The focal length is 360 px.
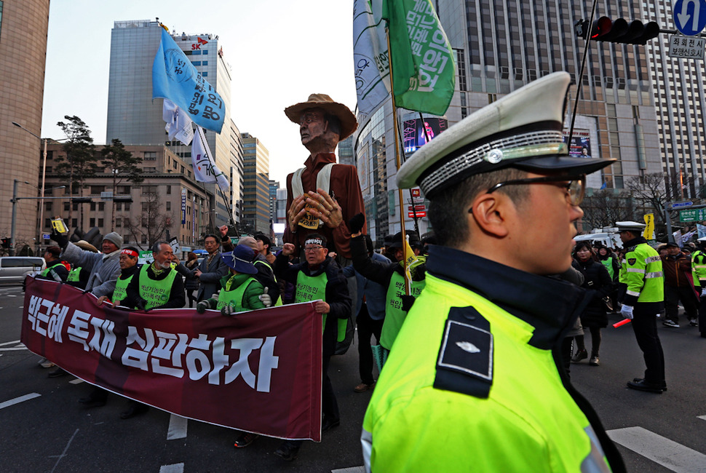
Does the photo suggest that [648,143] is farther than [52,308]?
Yes

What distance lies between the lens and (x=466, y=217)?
0.95m

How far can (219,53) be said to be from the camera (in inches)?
2717

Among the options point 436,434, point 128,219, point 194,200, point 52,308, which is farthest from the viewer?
point 194,200

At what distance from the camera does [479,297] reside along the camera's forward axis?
2.67 ft

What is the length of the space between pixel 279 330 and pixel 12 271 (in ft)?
73.0

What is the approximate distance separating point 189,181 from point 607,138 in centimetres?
6924

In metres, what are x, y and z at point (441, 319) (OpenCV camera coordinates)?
(0.19, 0.18, 0.77)

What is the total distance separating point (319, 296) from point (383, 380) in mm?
3014

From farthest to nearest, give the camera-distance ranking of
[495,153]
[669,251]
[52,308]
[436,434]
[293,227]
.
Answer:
[669,251], [52,308], [293,227], [495,153], [436,434]

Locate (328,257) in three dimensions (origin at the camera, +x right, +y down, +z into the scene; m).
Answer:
(-0.26, 0.22, 3.83)

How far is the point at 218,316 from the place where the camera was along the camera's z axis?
3521 millimetres

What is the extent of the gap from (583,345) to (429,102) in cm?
444

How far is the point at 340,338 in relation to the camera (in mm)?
3748

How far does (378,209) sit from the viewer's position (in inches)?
2410

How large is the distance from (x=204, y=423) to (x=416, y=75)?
4235 millimetres

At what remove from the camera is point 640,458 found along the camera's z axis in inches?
115

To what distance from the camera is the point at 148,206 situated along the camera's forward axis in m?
56.6

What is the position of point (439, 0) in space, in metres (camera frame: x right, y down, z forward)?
(14.06, -38.19, 59.00)

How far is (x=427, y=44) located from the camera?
3803 mm

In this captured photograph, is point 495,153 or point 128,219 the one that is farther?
point 128,219

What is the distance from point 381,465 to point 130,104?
92.2 m

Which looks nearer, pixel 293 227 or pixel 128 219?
pixel 293 227
